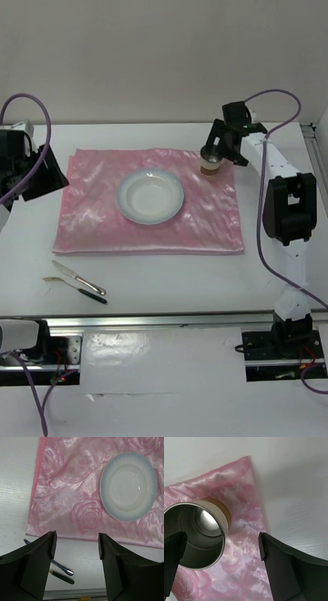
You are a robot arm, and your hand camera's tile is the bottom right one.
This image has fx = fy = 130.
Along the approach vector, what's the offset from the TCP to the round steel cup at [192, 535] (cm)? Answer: 2.3
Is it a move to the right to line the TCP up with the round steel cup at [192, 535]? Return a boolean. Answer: false
